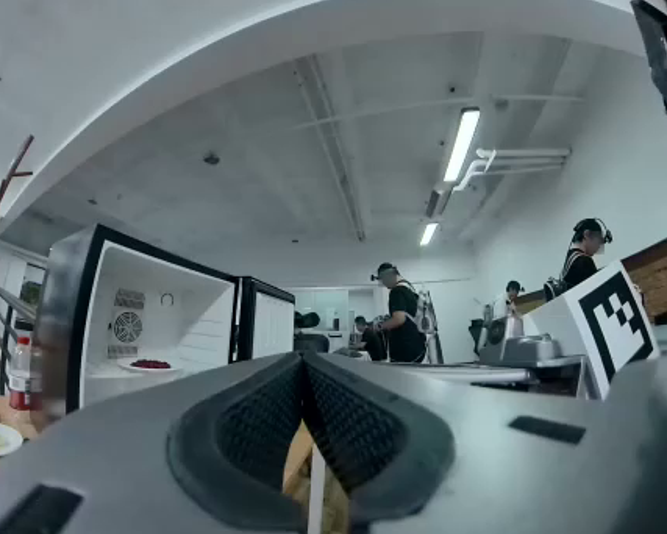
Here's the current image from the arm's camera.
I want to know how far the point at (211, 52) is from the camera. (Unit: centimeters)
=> Approximately 65.2 cm.
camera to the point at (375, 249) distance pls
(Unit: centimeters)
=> It's 550.3 cm away.
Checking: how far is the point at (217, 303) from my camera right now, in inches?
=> I'd say 23.7 in.
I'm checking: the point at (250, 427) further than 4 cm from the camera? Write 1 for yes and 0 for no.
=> 1
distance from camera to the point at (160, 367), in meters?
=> 0.416 m from the camera.
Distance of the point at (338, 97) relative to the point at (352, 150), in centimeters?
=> That's roughly 84.9 cm.
